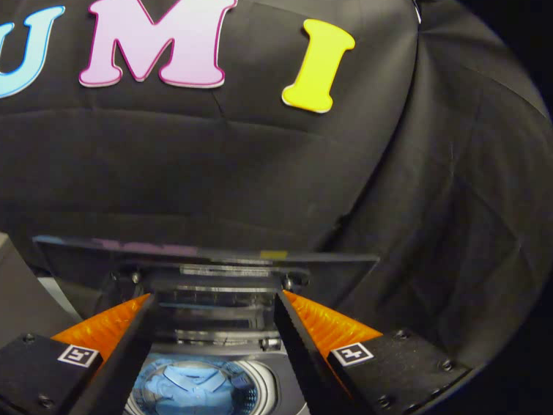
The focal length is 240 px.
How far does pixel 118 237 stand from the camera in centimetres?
68.3

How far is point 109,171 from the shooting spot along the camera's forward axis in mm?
532

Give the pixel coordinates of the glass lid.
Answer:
(206,260)

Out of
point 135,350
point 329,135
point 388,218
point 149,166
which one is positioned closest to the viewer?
point 135,350

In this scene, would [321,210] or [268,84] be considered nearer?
[268,84]

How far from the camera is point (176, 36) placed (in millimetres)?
365

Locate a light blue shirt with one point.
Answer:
[192, 388]

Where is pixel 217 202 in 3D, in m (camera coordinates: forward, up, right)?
(0.710, 0.019, -0.181)

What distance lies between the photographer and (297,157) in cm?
68.8

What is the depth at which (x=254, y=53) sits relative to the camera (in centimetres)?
45.6

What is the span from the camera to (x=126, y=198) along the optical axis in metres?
0.60

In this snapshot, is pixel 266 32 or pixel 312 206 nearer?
pixel 266 32

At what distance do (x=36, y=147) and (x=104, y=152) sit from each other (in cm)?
24.1

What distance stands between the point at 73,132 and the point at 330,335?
70.5cm

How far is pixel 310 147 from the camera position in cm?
68.2

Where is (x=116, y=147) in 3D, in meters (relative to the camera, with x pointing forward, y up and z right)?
(0.497, 0.182, -0.412)

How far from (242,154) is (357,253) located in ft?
2.04

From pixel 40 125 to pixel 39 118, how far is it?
2.6 centimetres

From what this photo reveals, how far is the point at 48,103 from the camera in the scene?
326 millimetres
